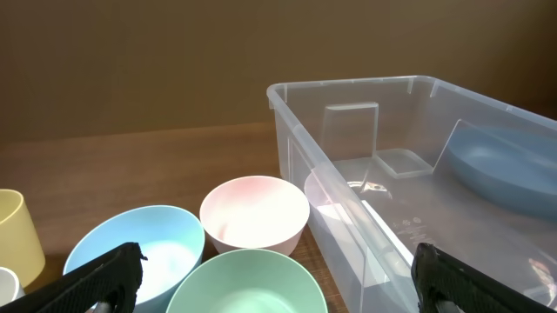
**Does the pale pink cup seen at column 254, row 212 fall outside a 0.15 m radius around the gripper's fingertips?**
Yes

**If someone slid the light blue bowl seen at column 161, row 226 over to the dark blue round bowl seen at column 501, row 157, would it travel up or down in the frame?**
up

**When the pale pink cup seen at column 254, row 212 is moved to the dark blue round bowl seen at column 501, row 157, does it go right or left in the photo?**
right

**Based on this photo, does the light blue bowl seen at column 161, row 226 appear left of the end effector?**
Yes

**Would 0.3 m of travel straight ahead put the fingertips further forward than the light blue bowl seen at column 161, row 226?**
Yes

